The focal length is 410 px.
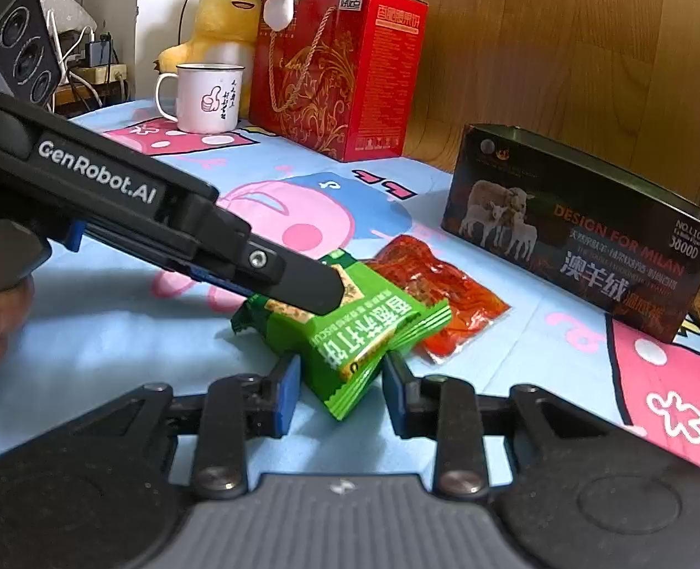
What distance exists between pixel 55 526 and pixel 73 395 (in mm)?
121

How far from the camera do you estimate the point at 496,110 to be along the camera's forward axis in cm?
42.3

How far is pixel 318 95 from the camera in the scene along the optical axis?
1.394 feet

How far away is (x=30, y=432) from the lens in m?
0.115

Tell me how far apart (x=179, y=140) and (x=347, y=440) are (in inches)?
16.16

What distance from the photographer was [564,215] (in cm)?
24.4

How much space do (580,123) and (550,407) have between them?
15.77 inches

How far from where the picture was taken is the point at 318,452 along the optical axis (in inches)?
5.45

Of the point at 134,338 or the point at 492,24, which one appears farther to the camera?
the point at 492,24

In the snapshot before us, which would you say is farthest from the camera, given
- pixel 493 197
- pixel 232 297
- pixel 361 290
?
pixel 493 197

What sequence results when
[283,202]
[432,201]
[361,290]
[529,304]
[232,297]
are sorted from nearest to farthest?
[361,290] → [232,297] → [529,304] → [283,202] → [432,201]

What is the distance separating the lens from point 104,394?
0.140 metres

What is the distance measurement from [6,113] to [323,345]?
0.393 ft

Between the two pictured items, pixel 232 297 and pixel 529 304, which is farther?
pixel 529 304

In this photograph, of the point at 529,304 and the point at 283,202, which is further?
the point at 283,202

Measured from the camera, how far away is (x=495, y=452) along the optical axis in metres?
0.131

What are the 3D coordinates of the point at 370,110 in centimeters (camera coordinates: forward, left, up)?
(41.6, -2.3, 18.6)

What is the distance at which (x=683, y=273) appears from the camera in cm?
19.9

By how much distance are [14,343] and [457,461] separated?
0.643 ft

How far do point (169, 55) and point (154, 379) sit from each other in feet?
1.671

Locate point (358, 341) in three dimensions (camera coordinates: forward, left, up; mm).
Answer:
(145, -3, -20)

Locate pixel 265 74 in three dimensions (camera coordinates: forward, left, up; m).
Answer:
(0.482, 0.110, 0.273)

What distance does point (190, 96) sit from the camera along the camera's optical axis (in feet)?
1.427
